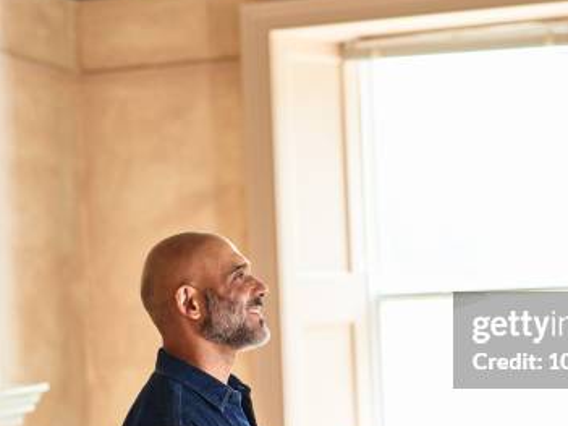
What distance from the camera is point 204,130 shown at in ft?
16.8

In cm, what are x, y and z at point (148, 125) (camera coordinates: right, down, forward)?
(-56, -36, 521)

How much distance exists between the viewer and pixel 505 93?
499cm

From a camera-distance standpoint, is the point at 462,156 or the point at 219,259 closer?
the point at 219,259

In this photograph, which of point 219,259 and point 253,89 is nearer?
point 219,259

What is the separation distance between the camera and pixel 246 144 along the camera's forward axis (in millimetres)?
4981

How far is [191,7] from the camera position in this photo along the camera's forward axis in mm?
5175

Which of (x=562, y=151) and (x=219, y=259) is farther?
(x=562, y=151)

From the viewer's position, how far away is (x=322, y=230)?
504cm

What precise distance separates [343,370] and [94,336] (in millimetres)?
1050

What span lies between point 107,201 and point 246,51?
0.87 meters

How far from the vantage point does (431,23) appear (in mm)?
4921

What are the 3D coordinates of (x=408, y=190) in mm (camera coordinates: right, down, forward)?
(507, -93, 5101)

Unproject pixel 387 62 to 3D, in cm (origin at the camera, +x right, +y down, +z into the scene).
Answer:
(42, -62, 514)

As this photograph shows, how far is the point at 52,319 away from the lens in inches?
200

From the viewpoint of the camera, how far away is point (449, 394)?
5009 millimetres

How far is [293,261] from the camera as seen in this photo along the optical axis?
4.95 meters

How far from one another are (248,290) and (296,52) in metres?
2.68

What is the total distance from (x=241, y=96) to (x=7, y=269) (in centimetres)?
113

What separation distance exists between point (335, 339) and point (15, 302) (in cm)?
125

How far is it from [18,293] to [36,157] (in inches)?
21.4
